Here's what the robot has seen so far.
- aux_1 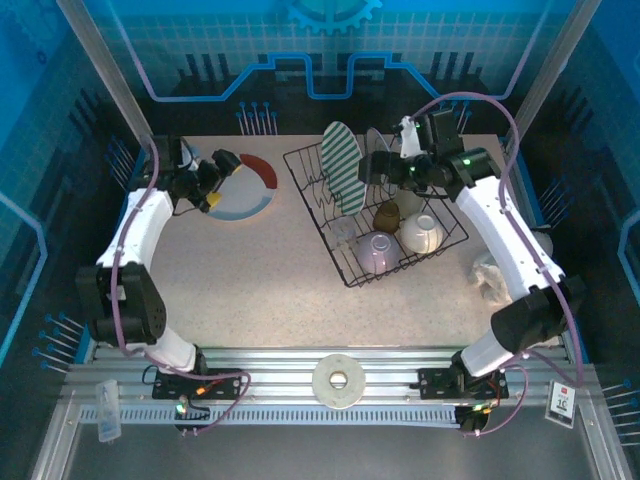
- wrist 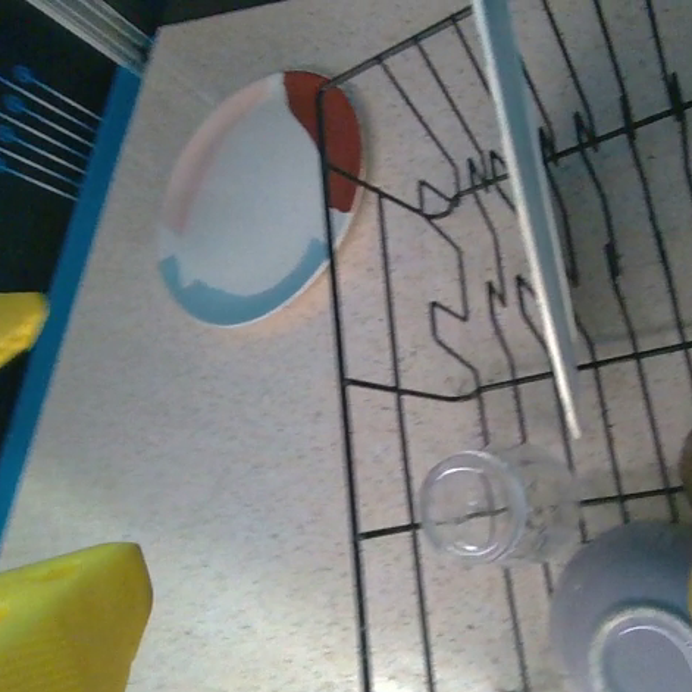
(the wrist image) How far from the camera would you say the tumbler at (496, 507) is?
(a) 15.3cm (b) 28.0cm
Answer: b
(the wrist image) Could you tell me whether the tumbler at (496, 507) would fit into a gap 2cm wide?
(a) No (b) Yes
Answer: a
